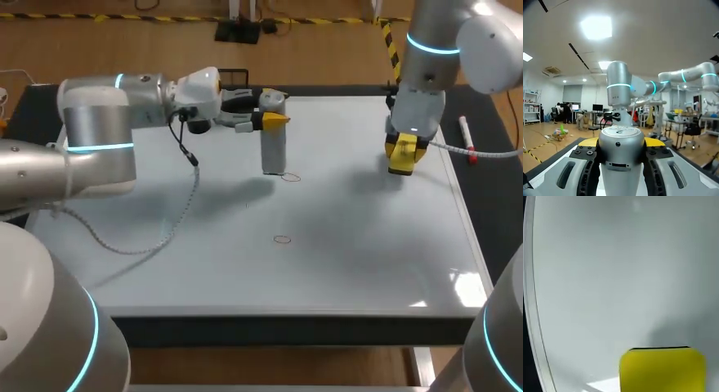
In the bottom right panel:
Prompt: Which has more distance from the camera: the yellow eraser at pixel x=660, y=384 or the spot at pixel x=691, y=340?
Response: The spot at pixel x=691, y=340.

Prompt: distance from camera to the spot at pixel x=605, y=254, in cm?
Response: 18.9 cm.

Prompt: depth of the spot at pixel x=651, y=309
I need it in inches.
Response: 6.6 in.

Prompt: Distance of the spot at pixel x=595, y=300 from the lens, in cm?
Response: 18.1 cm.

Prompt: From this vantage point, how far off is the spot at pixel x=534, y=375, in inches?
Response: 7.2 in.

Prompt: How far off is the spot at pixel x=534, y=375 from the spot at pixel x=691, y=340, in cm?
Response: 16.6 cm.

